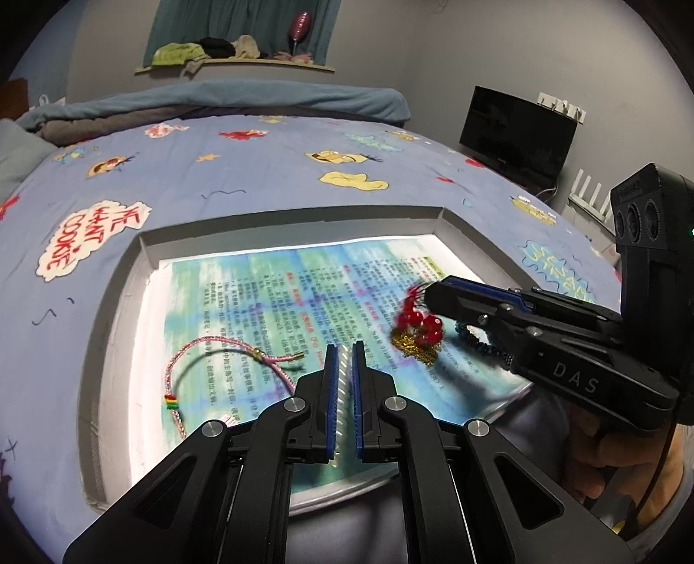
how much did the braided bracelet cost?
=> Can't tell from the photo.
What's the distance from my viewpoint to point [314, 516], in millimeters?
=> 81 millimeters
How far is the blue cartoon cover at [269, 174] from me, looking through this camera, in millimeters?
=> 350 millimeters
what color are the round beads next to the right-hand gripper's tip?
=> The round beads are red.
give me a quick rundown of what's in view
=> A shallow tray lined with a printed sheet sits on a bed with a cartoon-patterned cover, holding a few pieces of beaded and braided jewelry. Black gripper jaws are in the foreground, with a second hand-held gripper reaching in from the right. A dark screen and a curtained window are in the background.
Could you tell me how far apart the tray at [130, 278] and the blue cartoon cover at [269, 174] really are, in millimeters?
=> 265 millimeters
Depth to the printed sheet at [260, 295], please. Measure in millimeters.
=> 176 millimeters
